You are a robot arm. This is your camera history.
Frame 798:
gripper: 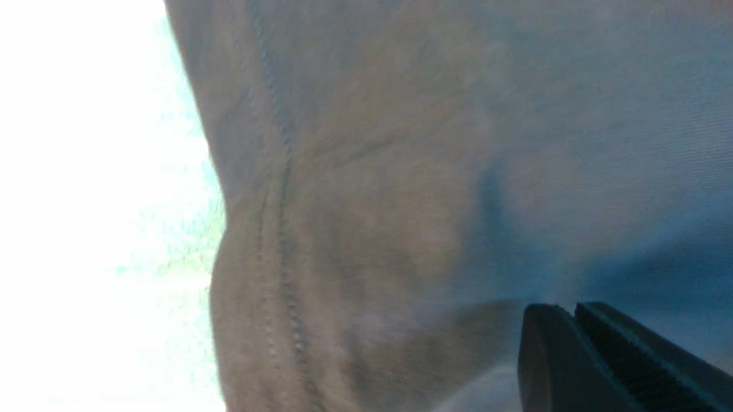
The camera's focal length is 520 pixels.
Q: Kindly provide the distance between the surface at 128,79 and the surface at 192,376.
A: about 0.09 m
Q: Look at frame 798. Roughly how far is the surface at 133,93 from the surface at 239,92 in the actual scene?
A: about 0.03 m
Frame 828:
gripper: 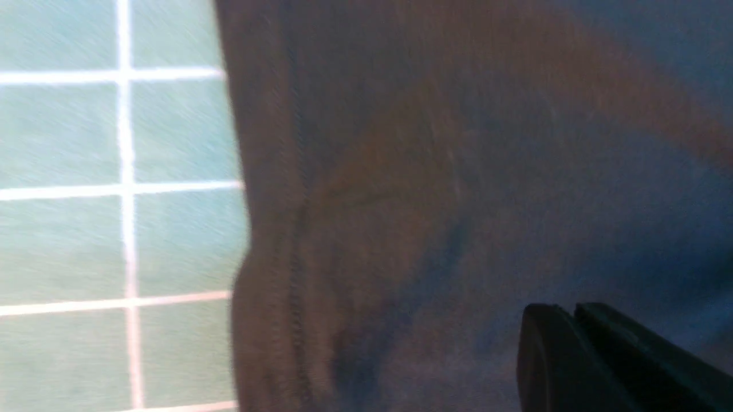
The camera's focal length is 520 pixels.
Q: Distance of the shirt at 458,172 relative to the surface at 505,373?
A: about 0.08 m
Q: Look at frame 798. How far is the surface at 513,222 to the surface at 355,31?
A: about 0.07 m
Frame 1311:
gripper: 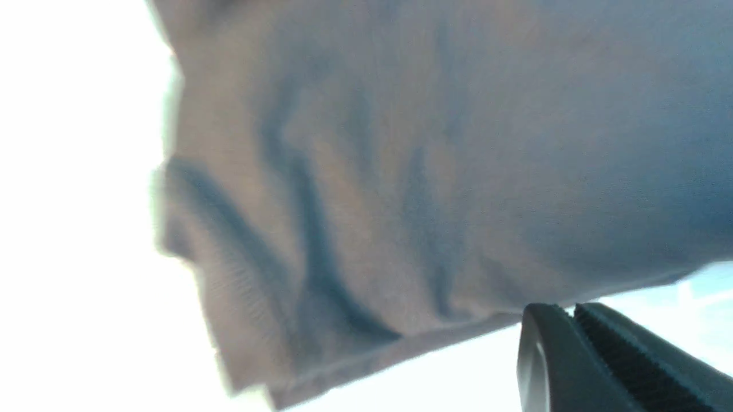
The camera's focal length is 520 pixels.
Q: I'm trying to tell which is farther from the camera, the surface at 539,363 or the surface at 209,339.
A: the surface at 209,339
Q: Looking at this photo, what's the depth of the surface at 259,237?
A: about 0.20 m
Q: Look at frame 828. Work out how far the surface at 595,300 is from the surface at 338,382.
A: about 0.10 m
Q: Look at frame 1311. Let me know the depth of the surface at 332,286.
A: about 0.21 m
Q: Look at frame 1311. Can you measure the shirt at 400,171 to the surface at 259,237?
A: about 0.06 m
